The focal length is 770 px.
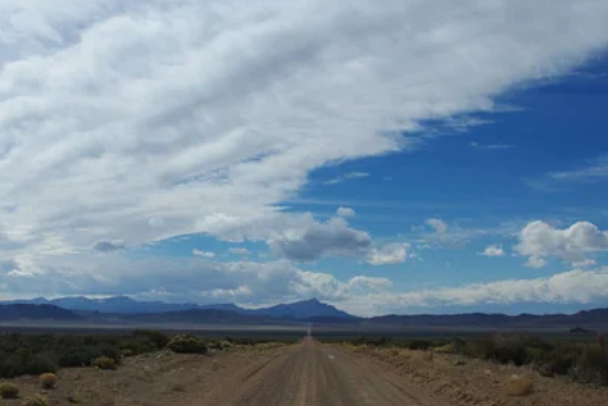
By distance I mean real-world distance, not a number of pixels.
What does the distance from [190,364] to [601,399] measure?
27.3 m

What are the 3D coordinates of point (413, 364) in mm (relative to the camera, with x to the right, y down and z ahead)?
(6291, 9331, 45123)

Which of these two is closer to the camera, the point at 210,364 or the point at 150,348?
the point at 210,364

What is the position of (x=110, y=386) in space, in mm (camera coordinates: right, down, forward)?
(-7207, 6875, 28621)

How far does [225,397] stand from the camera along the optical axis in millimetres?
26222

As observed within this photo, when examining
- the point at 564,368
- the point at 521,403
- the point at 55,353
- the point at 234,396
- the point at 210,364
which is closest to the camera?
the point at 521,403

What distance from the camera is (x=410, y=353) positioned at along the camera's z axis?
58210mm

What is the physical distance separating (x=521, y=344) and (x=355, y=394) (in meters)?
17.7

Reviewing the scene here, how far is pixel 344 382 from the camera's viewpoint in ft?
109

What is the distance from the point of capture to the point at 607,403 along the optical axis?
854 inches

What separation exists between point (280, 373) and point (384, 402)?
14.6 meters

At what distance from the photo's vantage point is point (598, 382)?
92.8ft

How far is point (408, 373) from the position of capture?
131ft

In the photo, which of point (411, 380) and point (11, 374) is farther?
point (411, 380)

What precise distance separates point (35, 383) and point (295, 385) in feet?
33.0

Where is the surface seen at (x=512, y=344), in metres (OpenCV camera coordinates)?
(11.17, 7.60, 42.14)

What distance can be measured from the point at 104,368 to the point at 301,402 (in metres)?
15.3

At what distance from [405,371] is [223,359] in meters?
15.9

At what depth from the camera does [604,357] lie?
30.5 m

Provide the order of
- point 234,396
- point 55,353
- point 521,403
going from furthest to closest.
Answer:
1. point 55,353
2. point 234,396
3. point 521,403

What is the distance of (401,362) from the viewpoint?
4855cm

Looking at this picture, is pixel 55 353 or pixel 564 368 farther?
pixel 55 353

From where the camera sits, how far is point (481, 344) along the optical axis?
47.4 metres
